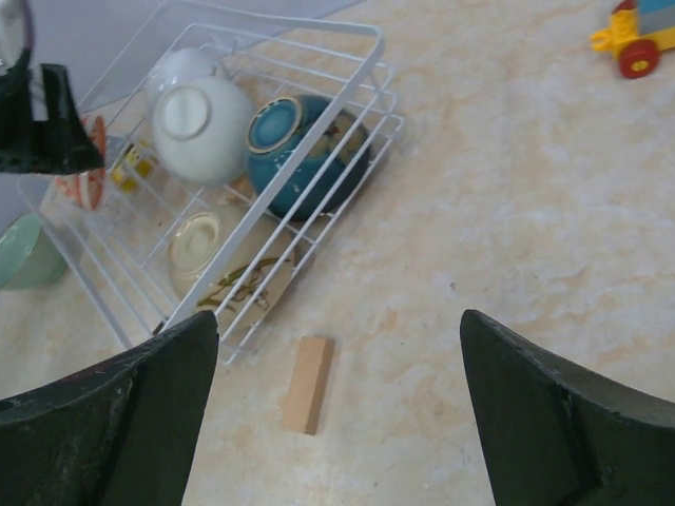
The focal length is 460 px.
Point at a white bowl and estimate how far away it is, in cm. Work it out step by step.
Pixel: (203, 115)
Edges: (192, 180), (210, 77)
Size in the image = √((210 − 192)² + (180 − 77)²) = 105 px
Real size ≈ 10.5 cm
Distance = focal length × real size / size in the image = 460 × 10.5 / 105 = 46.0 cm
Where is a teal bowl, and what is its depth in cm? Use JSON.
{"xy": [25, 260], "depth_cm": 57.5}
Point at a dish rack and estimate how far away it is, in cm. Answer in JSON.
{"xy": [112, 239], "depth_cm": 61.8}
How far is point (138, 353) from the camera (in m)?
0.10
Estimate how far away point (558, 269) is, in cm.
32.1
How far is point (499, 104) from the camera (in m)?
0.41
